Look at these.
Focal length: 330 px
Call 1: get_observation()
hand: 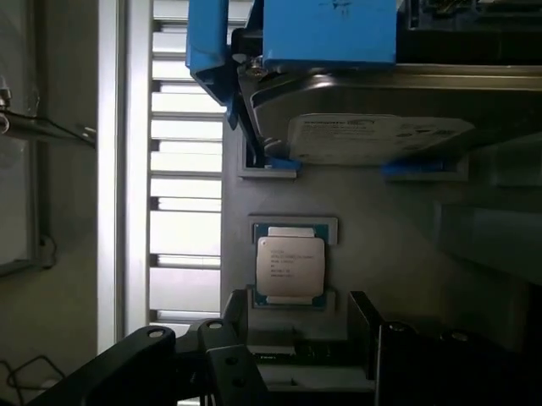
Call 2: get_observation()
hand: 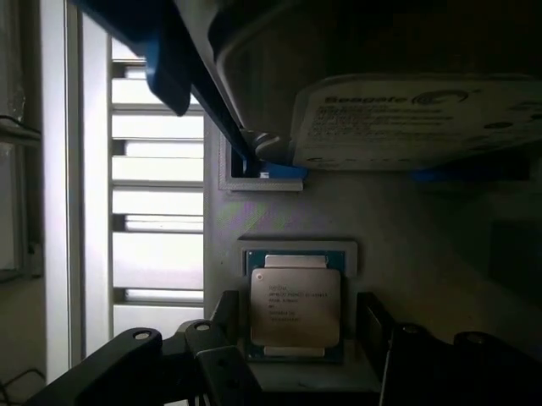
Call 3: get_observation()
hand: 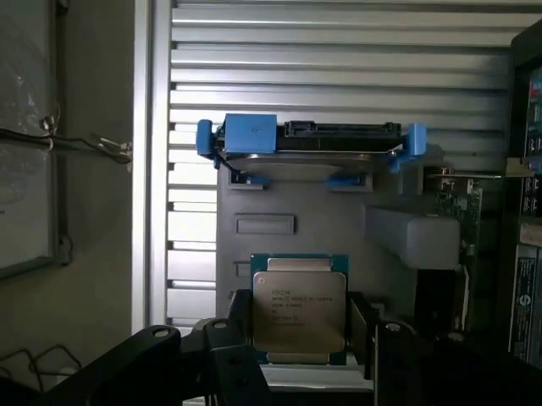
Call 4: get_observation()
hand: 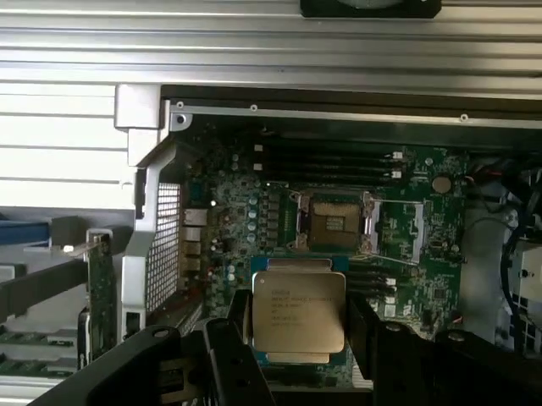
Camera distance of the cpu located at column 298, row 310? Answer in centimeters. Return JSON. {"estimate_cm": 13}
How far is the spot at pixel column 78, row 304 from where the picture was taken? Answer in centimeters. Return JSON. {"estimate_cm": 40}
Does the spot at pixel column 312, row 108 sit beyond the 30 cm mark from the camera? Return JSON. {"estimate": false}
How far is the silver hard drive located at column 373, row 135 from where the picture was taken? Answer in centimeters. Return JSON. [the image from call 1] {"estimate_cm": 12}
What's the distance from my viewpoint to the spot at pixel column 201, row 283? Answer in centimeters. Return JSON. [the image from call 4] {"estimate_cm": 37}
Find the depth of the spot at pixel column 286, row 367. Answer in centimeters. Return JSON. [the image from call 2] {"estimate_cm": 17}
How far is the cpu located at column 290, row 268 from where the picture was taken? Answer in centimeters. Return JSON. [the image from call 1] {"estimate_cm": 21}
